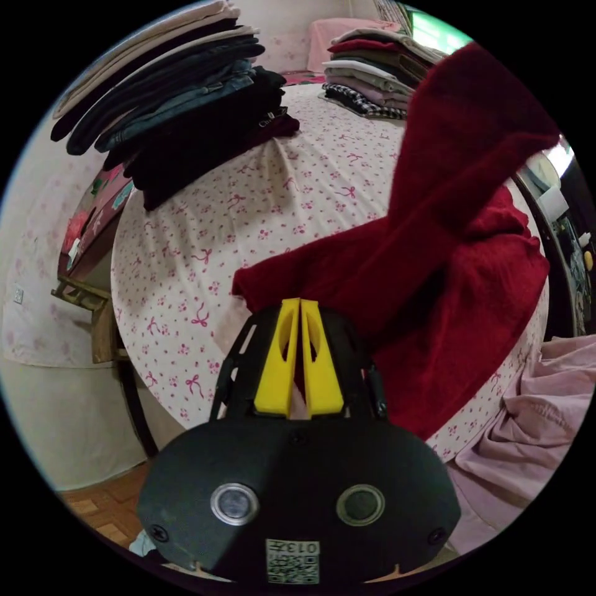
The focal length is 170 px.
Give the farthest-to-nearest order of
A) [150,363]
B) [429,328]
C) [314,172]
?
[314,172]
[150,363]
[429,328]

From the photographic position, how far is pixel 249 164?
0.305 meters

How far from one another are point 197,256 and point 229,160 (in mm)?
269

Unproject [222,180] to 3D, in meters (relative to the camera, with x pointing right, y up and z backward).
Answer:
(-0.168, 0.264, -0.302)

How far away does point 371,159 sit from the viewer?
0.281m

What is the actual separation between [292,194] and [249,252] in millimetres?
131

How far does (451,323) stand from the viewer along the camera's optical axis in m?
0.163

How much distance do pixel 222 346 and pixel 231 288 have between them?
0.083 m

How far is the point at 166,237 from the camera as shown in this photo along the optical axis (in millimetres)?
283

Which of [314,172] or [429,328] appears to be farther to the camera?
[314,172]

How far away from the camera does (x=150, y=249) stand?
0.284 m

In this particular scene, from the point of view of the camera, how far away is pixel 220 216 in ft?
0.909

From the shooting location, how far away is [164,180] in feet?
0.882

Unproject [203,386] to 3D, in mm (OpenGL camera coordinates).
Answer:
(-142, -123, -216)

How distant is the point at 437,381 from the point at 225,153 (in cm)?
57.6

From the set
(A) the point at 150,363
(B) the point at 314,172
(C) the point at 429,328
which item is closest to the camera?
(C) the point at 429,328

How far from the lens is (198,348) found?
0.229 m

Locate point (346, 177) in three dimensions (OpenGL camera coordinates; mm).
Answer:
(88, 235, -272)

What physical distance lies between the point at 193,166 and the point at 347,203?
35.9 centimetres

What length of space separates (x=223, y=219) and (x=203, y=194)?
0.109m

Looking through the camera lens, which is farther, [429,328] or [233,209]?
[233,209]

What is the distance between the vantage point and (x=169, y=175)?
266 millimetres

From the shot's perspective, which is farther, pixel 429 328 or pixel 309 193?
pixel 309 193
